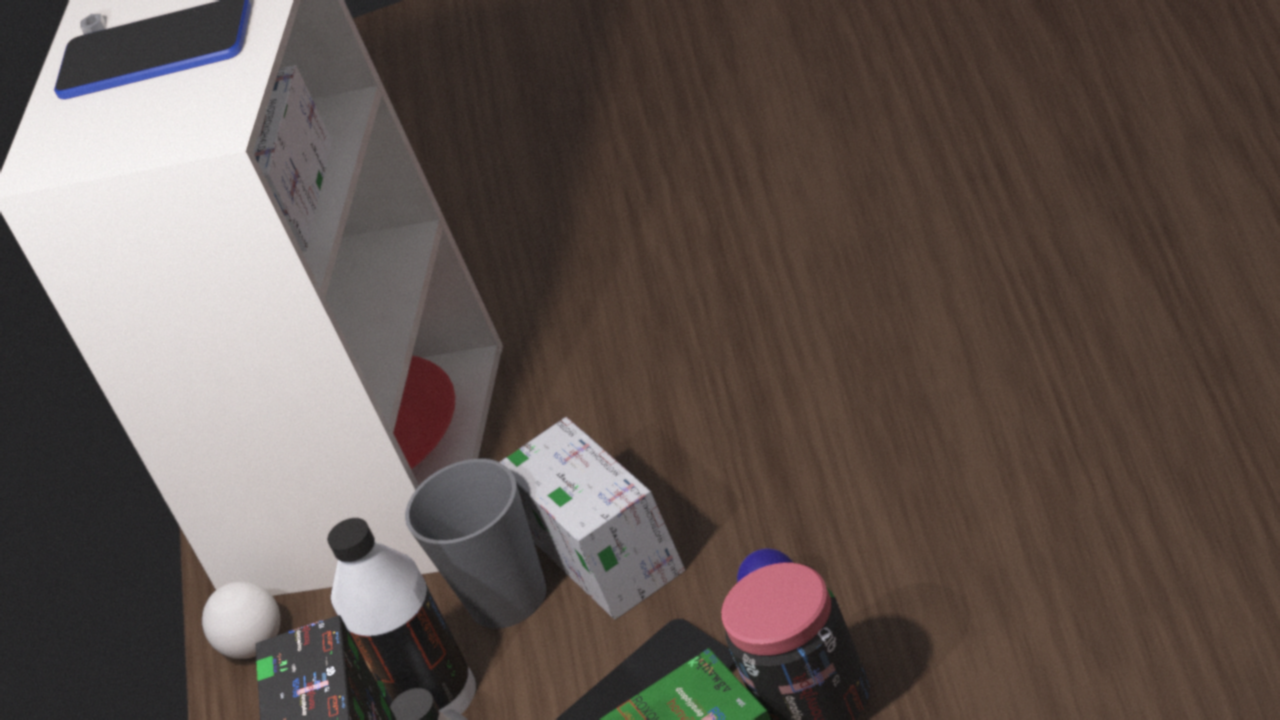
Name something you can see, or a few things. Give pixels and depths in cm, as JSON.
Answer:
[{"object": "bottle", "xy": [396, 618], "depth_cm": 230.3}, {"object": "jar", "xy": [794, 645], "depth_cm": 218.5}]

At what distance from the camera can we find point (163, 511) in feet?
12.464

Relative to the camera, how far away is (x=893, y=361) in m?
2.505

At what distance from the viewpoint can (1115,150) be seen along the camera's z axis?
2605mm

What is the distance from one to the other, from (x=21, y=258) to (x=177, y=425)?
191.2 cm

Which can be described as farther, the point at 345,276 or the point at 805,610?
the point at 345,276

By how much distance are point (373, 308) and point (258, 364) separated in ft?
0.550

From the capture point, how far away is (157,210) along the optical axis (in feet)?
7.483

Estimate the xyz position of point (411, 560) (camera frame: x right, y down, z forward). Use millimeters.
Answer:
(-157, 138, 2323)

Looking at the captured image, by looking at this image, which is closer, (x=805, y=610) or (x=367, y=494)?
(x=805, y=610)

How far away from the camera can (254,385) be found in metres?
2.383

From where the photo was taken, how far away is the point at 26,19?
15.448 feet

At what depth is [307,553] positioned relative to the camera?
2.495 m

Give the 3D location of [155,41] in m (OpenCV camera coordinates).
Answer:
(-0.339, -0.223, 2.360)

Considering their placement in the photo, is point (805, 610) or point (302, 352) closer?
point (805, 610)

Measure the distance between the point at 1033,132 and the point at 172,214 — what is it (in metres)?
0.733

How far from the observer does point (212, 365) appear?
237.4cm

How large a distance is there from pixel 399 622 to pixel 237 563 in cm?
24.8
